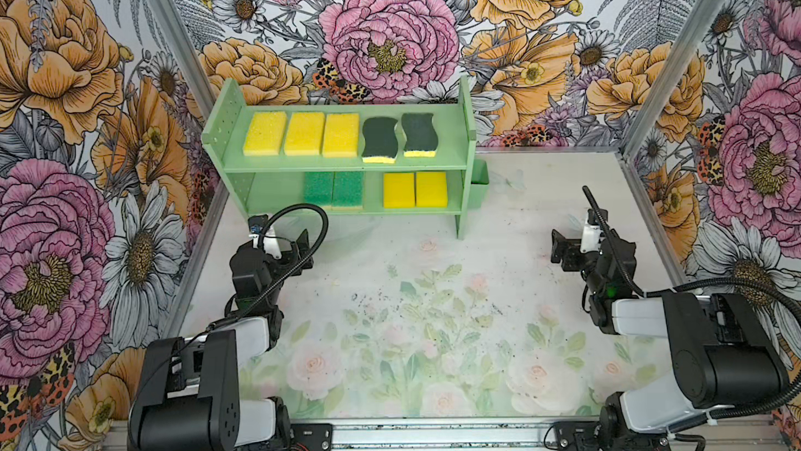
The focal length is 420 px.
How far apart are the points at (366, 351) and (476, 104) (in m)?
0.705
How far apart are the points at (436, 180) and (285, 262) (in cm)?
37.6
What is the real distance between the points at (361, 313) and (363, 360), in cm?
10.0
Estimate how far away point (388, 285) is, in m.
0.968
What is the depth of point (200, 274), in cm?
98.8
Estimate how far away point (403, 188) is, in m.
0.958
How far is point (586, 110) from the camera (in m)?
1.196
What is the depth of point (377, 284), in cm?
96.1
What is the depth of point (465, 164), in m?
0.825
